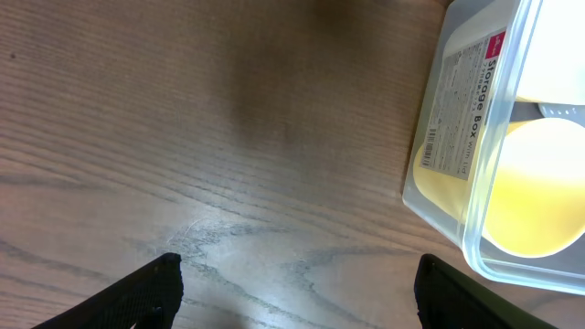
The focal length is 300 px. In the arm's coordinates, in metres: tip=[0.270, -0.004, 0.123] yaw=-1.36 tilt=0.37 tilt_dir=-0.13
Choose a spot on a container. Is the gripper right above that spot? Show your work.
Container: pixel (518, 193)
Where the gripper would land: (276, 191)
Gap right in the image ≈ 0.134 m
Gap up in the image ≈ 0.012 m
Image right, in the arm's axes = (cos(yaw), sin(yaw)) = (cos(-1.36), sin(-1.36)) = (0.209, -0.978)
Image up, in the arm's axes = (-sin(yaw), cos(yaw)) = (0.978, 0.209)
Move = gap right * image right + gap up * image up = 0.134 * (0.209, -0.978) + 0.012 * (0.978, 0.209) = (0.040, -0.129) m
New position = tip + move = (0.270, -0.004) + (0.040, -0.129) = (0.310, -0.133) m
Length of the move = sqrt(0.040^2 + (-0.129)^2) = 0.135 m
Lined up (within 0.02 m)? 0.135 >= 0.02, so no
